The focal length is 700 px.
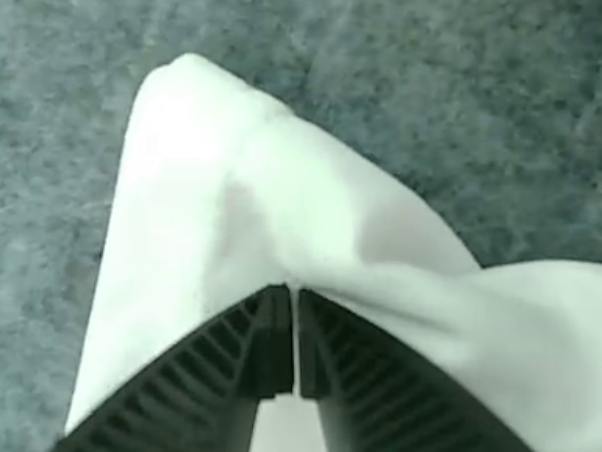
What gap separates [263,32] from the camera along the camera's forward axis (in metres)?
0.119

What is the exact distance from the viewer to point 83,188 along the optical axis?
127mm

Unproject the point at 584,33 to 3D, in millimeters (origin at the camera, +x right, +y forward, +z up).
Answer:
(48, 117, 33)

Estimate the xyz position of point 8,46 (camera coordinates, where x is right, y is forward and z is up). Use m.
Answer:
(-0.049, 0.121, 0.031)

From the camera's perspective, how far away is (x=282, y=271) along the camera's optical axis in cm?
12.3

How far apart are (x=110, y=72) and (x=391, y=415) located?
73 millimetres

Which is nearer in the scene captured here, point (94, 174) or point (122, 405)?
point (122, 405)

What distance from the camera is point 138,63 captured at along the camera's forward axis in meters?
0.121

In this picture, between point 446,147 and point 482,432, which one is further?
point 446,147

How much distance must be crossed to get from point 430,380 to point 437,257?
0.087 ft

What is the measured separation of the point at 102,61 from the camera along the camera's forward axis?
0.121 m

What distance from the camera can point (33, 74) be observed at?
12.2 cm

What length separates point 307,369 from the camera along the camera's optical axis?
118 millimetres

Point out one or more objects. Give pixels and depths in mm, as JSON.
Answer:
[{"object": "white shirt", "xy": [227, 219], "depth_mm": 121}]

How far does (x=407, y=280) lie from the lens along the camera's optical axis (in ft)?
0.395

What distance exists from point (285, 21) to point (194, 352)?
5.6 centimetres
